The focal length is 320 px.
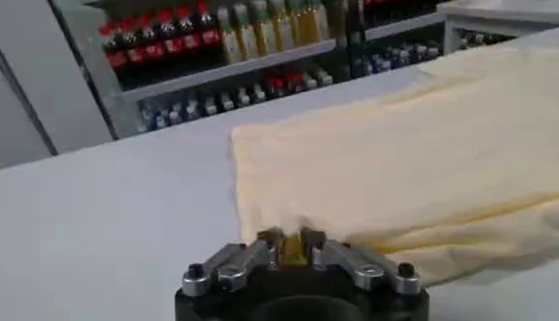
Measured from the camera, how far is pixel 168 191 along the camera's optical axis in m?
0.36

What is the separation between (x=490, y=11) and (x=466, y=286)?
0.98 m

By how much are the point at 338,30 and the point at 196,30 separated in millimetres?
544

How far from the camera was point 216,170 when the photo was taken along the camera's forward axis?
1.259ft

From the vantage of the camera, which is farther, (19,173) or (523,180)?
(19,173)

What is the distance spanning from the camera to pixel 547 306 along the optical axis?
17.9 cm

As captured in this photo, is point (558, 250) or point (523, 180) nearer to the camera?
point (558, 250)

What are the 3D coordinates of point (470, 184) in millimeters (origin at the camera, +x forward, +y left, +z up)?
(274, -163, -21)

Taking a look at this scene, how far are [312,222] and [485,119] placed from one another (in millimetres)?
248

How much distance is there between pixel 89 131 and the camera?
1.85m

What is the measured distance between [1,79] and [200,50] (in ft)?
4.13

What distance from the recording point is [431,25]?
4.808 ft

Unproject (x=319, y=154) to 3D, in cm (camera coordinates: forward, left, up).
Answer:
(37.0, -4.6, 0.7)

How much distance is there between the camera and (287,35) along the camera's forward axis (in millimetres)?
1238

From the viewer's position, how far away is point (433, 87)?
1.529 feet

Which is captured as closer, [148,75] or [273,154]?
[273,154]

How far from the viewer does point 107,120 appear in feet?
3.77
